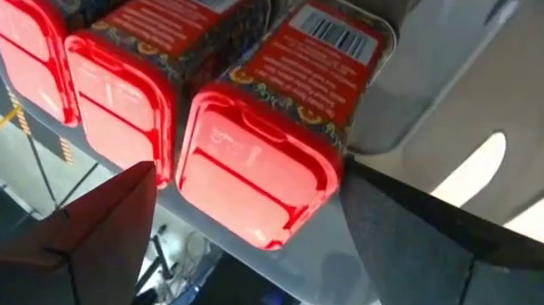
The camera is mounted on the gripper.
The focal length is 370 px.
Along the gripper's pointing direction, the red-topped spice tin at pixel (167,41) lies ahead of the fingertips by 0.035m.
To reach the red-topped spice tin at pixel (167,41), the hand has to go left.
The vertical component of the red-topped spice tin at pixel (167,41)'s offset from the gripper axis, in the wrist image, is 0.033m up.
